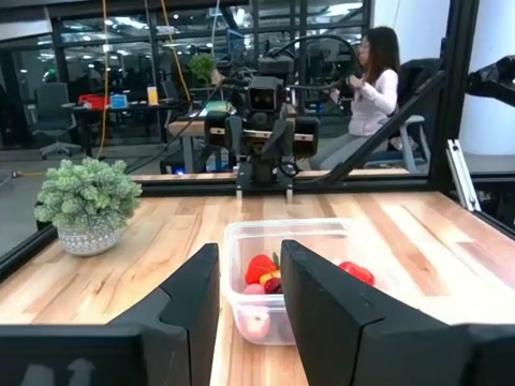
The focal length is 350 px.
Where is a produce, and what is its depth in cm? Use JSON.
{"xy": [261, 264], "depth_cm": 41.2}
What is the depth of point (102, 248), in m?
0.528
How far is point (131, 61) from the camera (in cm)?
421.2
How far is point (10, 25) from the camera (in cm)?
416.0
